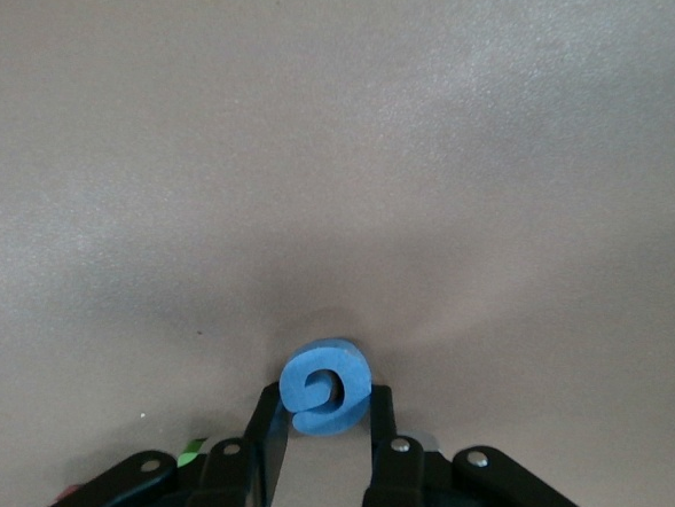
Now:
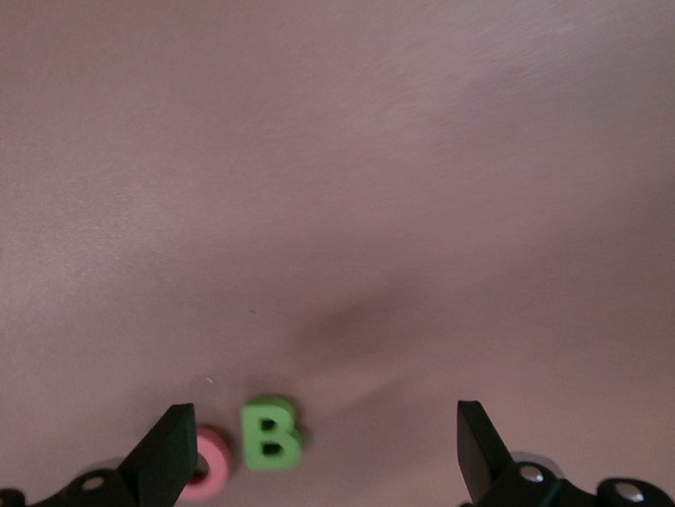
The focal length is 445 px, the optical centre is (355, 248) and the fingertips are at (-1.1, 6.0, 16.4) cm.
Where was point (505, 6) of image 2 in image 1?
out of view
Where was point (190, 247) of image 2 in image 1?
[126, 248]
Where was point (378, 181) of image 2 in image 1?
[367, 178]
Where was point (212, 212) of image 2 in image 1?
[155, 206]
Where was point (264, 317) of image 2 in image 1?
[213, 339]
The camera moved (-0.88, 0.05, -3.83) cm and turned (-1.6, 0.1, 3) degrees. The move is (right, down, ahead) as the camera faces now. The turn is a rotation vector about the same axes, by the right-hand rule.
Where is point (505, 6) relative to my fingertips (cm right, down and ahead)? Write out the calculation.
Same point in image 1: out of view, so can't triangulate
Depth ≈ 17.5 cm
Right of the camera = (x − centre x) × depth / focal length = (505 − 355) × 17.5 / 445 = 5.9 cm
Down from the camera = (y − centre y) × depth / focal length = (6 − 248) × 17.5 / 445 = -9.5 cm
Offset = (right, down, depth) − fingertips = (5.9, -9.5, 17.5) − (-1.1, 6.0, 16.4) = (7.0, -15.5, 1.1) cm
Between the fingers? no
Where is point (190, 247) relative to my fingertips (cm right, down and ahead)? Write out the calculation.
Same point in image 1: (126, 248)
Lens distortion: small
Without the rotation = (126, 248) rotated by (1.6, -0.1, -3) degrees = (125, 248)
Parallax in x = 125 − 190 = -65 px
Pixels from centre = 125 − 355 = -230 px
Depth = (focal length × move right − pixels from centre × move ahead) / parallax = (445 × (-0.88) − (-230) × (-3.83)) / (-65) = (-391.6 − 880.9) / (-65) = -1272.5 / (-65) = 19.6 cm
Right of the camera = (x − centre x) × depth / focal length = (190 − 355) × 19.6 / 445 = -7.3 cm
Down from the camera = (y − centre y) × depth / focal length = (247 − 248) × 19.6 / 445 = 0.0 cm
Offset = (right, down, depth) − fingertips = (-7.3, 0.0, 19.6) − (-1.1, 6.0, 16.4) = (-6.2, -6.0, 3.2) cm
Between the fingers? no
